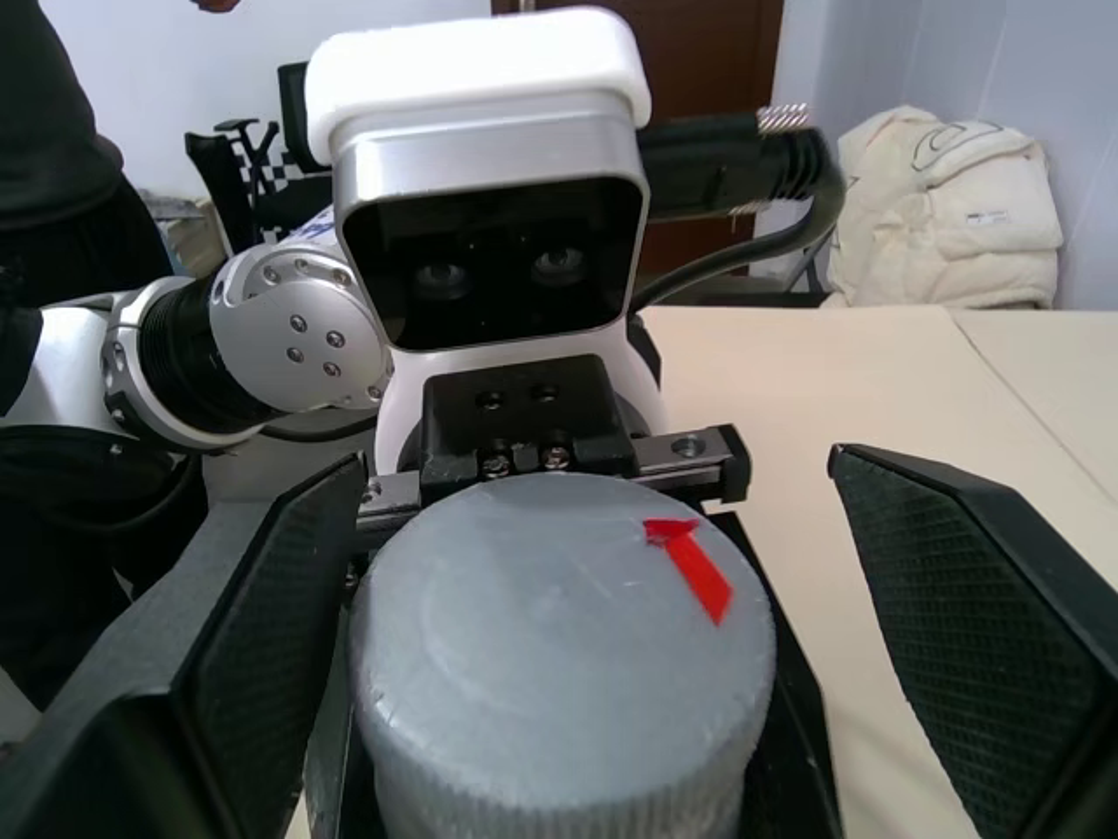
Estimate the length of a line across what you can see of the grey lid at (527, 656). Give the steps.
Actual size ~ 4.4 cm
Edges: (350, 656), (774, 656)
Apparent size = 774 - 350 = 424 px
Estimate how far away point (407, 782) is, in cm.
6.3
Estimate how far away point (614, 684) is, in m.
0.07
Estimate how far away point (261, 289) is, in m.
0.21
